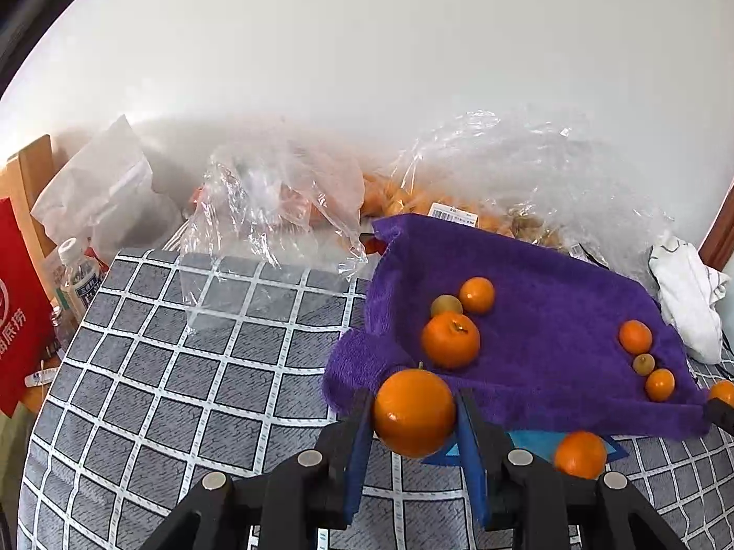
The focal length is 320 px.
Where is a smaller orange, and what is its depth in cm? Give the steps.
Location: (476, 295)
Edges: (458, 295), (494, 295)
Size in pixels = 494 - 458 = 36 px
Real size ≈ 3.2 cm
Distance = focal length × real size / size in pixels = 320 × 3.2 / 36 = 28.4 cm
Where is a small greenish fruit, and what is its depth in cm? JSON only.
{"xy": [446, 306], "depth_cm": 25.3}
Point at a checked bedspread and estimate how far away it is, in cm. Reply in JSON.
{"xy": [210, 371], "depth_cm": 19.0}
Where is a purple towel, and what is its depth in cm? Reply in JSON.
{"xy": [544, 319], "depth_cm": 30.6}
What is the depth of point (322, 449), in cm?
8.0
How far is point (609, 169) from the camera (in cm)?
40.7
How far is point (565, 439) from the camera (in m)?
0.195
